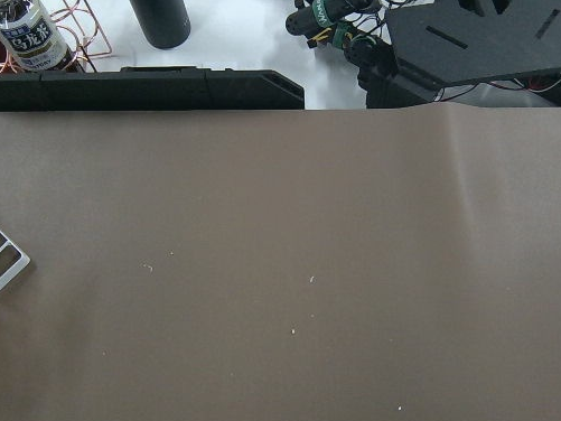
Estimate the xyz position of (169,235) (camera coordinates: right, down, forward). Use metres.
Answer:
(-0.116, 0.027, 0.551)

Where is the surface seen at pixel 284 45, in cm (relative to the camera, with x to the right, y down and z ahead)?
(0.7, -24.2, 76.6)

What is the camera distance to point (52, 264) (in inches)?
21.52

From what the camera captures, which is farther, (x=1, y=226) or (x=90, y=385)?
(x=1, y=226)

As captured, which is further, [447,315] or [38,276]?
[38,276]

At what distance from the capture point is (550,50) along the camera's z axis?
0.58m

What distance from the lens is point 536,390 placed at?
1.508 feet

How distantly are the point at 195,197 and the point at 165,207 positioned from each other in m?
0.03

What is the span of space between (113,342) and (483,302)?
0.36 meters

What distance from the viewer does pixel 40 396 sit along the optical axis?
49.2 centimetres

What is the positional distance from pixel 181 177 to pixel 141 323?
0.16 metres

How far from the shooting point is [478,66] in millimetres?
577

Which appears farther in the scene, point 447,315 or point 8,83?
point 8,83

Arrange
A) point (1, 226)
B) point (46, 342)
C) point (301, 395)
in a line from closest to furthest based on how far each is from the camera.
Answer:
1. point (301, 395)
2. point (46, 342)
3. point (1, 226)

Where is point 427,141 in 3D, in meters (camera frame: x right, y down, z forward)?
(0.163, -0.077, 0.575)

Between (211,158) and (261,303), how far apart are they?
0.18 meters

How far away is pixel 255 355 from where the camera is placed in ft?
1.62

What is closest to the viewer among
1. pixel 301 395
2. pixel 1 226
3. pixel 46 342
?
pixel 301 395

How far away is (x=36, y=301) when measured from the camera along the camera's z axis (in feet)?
1.74

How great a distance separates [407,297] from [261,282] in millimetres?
144

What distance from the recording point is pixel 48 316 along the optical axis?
0.52 metres

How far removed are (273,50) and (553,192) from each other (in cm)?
43.0

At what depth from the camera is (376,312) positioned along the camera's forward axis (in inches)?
19.70
